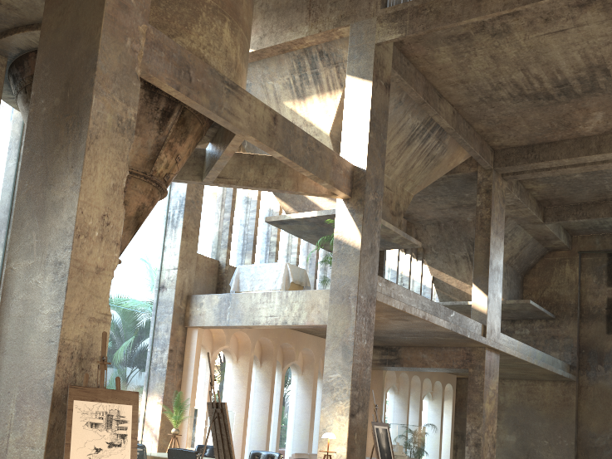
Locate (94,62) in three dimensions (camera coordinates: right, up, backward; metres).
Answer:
(-2.24, 1.75, -7.90)

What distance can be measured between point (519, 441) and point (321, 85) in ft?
56.2

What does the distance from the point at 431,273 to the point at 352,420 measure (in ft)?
49.2

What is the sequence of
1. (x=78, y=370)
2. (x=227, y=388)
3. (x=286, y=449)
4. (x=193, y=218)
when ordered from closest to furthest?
(x=78, y=370)
(x=193, y=218)
(x=227, y=388)
(x=286, y=449)

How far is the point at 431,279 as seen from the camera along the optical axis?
27243 millimetres

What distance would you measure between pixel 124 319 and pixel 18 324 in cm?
5110

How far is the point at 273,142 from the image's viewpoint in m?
12.0

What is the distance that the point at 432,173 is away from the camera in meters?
20.1

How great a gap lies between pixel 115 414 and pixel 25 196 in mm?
2698

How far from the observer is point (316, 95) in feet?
54.0

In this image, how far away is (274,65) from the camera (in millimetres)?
16726

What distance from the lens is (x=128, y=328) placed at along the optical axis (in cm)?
5660

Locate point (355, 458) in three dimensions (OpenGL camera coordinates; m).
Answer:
(0.90, -4.13, -12.83)

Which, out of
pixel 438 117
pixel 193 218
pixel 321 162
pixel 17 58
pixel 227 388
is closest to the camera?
pixel 17 58

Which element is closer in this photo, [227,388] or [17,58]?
[17,58]

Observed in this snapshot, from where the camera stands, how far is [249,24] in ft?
40.3

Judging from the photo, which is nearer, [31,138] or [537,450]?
[31,138]

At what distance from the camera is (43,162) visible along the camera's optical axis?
313 inches

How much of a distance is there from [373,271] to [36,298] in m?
7.64

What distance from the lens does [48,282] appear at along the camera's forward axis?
740cm

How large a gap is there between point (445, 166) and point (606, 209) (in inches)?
277

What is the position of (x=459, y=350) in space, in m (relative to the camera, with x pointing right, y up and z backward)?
(4.16, -3.28, -19.62)

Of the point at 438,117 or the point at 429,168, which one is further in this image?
the point at 429,168
